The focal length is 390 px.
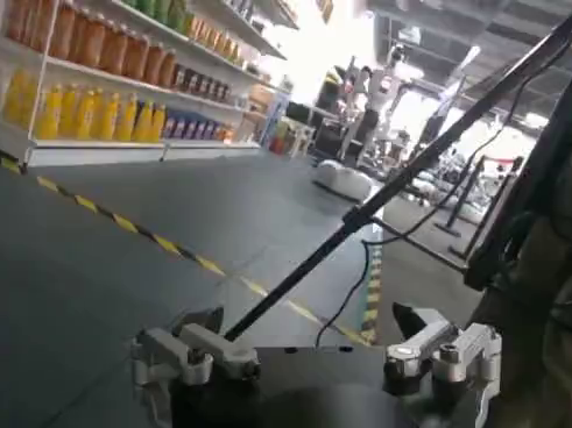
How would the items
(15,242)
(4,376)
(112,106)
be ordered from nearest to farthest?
1. (4,376)
2. (15,242)
3. (112,106)

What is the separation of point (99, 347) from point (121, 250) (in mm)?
491

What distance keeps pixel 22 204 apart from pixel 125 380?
86.6 cm

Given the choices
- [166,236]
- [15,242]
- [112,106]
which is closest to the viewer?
[15,242]

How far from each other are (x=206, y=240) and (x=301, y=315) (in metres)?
0.555

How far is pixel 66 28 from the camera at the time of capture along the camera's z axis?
5.460 ft

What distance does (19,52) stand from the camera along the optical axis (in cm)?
162.6

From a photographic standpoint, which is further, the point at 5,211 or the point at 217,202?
the point at 217,202

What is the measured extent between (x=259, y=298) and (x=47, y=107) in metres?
1.274

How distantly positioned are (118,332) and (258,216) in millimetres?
1412

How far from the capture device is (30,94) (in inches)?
65.28

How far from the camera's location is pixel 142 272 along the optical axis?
1.161 metres

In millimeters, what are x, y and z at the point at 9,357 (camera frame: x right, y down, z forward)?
(-498, 259, 693)

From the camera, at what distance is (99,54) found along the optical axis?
188.7 cm

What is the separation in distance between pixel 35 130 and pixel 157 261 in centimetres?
94.5

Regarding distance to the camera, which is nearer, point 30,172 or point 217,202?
point 30,172

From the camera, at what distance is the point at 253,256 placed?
1624 millimetres

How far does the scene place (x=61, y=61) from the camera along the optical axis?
5.494ft

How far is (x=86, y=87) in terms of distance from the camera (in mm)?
1966

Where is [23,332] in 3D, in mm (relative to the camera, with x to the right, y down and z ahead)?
(-520, 234, 763)

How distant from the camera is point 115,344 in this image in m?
0.825

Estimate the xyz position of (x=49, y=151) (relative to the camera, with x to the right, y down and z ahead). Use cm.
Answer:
(-106.1, -27.9, 174.4)

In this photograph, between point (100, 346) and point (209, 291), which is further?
point (209, 291)
